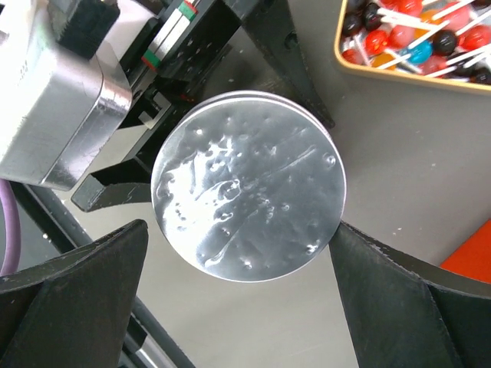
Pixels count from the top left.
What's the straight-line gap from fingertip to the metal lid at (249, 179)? About 1.2 inches.
